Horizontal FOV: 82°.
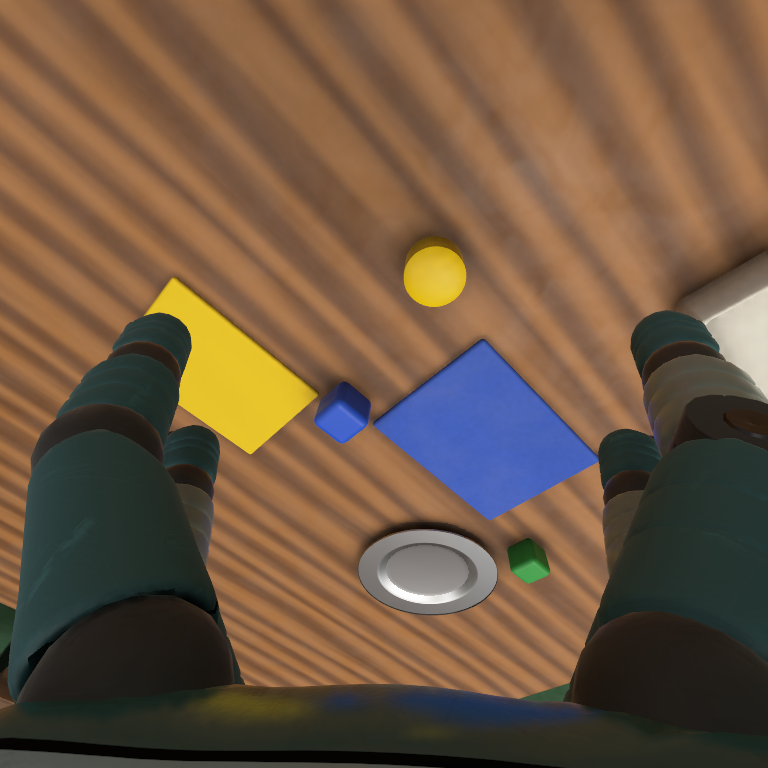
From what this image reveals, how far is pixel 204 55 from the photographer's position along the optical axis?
25.0 cm

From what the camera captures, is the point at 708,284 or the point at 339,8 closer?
the point at 339,8

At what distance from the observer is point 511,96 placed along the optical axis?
0.818 ft

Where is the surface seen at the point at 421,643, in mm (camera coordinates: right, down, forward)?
(48, 335, 572)

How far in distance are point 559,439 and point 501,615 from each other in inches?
10.86

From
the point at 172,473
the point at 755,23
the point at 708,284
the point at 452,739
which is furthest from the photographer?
the point at 708,284

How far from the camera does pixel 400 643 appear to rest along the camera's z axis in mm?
576

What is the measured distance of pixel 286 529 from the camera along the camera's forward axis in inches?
18.46

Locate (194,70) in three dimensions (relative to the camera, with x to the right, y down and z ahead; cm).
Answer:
(-10.9, -18.0, 25.4)

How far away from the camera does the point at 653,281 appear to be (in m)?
0.299

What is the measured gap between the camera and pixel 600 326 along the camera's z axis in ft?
1.048

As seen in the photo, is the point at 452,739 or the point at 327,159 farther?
the point at 327,159

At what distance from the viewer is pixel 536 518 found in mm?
431

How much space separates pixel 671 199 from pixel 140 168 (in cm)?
33.4

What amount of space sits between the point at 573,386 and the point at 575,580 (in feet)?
0.835

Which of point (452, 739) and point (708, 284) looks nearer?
point (452, 739)

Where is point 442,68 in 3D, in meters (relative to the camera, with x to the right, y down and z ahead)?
(0.032, -0.174, 0.245)

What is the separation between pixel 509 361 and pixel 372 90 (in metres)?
0.202

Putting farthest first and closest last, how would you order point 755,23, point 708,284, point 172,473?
point 708,284
point 755,23
point 172,473

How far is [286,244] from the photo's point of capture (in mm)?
304

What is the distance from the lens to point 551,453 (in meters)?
0.379

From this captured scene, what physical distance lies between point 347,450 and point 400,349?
0.378 ft

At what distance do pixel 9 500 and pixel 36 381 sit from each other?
187mm
